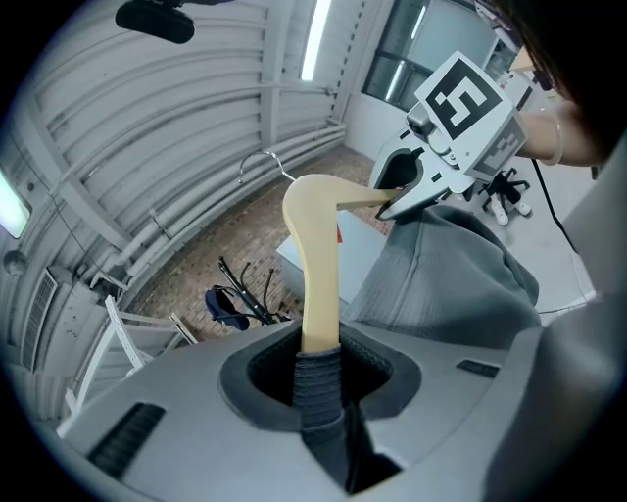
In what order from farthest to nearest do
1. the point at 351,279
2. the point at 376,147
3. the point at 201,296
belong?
the point at 376,147 → the point at 201,296 → the point at 351,279

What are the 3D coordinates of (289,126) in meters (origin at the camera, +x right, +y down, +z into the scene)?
(-0.408, -1.960, 1.943)

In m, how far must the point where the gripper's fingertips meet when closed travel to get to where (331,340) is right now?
0.03

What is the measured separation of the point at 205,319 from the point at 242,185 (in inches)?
53.98

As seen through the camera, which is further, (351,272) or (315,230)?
(351,272)

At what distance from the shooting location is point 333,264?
0.10 metres

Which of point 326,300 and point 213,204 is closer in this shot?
point 326,300

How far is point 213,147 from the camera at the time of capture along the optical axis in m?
1.22

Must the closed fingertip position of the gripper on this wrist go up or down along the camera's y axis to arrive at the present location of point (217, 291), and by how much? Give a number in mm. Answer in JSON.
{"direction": "down", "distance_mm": 171}

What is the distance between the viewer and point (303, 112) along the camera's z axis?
76.30 inches

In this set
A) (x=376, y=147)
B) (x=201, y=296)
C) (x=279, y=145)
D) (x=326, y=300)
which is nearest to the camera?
(x=326, y=300)

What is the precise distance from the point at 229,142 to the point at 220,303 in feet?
5.70

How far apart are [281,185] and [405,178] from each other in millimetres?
1941

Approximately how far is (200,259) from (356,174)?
2.59 m

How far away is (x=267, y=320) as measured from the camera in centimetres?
64.3

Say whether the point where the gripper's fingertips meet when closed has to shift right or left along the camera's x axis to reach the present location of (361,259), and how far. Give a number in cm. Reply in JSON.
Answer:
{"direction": "right", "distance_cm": 23.5}

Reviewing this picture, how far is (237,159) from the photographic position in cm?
158.6

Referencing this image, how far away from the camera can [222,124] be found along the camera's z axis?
3.696 ft

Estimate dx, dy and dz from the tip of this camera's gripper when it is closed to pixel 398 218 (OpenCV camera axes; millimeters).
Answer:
(97, -93, 61)

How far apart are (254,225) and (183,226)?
684mm

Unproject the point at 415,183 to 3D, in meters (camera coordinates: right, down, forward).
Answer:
(0.115, -0.075, 0.142)

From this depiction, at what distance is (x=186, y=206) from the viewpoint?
1.05 meters

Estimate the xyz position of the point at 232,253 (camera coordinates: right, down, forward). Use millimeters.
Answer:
(-774, 36, 1284)

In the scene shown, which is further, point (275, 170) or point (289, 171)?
point (289, 171)

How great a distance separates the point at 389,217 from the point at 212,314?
863 mm

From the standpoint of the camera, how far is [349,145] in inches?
115.74

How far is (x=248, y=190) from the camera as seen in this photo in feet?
5.43
